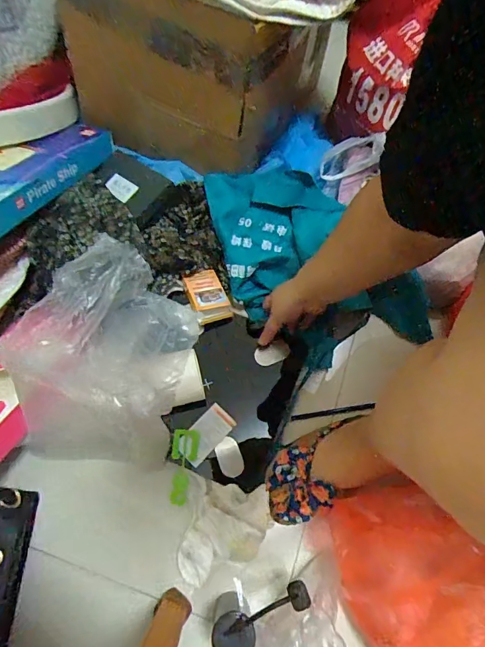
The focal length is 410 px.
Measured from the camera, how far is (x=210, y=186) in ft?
2.27

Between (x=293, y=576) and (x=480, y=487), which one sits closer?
(x=480, y=487)

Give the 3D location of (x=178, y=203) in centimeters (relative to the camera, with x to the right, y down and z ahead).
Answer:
(-11.0, -20.7, 70.5)

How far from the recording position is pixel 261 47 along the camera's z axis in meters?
0.54

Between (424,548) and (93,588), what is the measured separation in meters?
0.44

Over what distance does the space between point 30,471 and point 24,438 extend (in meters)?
0.05

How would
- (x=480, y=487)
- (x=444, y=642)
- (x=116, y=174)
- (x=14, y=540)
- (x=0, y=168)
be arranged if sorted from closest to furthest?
(x=480, y=487) < (x=444, y=642) < (x=14, y=540) < (x=0, y=168) < (x=116, y=174)

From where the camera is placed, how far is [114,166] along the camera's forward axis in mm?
720

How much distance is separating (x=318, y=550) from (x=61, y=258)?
588mm

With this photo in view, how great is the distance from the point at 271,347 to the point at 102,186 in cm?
39.9

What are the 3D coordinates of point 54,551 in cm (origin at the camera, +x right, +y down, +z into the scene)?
(-26.2, 31.8, 57.1)

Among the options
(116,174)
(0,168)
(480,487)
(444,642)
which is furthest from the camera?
(116,174)

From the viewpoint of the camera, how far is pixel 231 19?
495 millimetres

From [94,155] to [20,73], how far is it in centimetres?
18.3

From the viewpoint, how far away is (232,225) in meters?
0.70

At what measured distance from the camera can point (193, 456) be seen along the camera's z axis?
0.61 meters

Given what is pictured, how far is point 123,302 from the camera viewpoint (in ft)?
2.12

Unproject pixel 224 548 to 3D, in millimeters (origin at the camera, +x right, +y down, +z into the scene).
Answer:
(-24, 304, 552)

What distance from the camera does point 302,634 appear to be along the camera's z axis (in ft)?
1.42

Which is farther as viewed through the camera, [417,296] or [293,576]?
[417,296]

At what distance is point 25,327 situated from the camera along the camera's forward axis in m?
0.54

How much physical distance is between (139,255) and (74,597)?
489 mm
